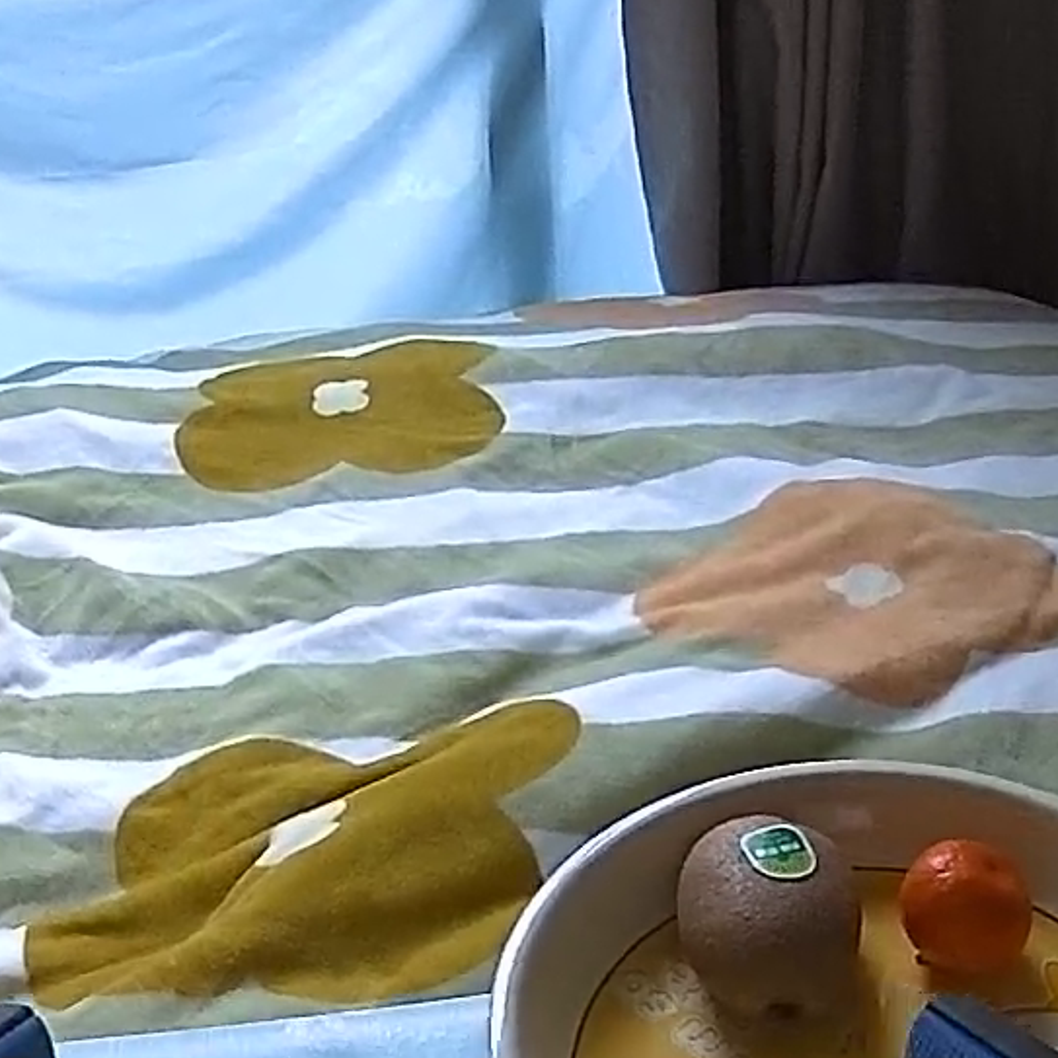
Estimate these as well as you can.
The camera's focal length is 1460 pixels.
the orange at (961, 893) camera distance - 37 centimeters
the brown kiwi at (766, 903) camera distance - 37 centimeters
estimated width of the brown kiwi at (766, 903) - 5 centimeters
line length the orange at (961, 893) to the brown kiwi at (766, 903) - 6 centimeters
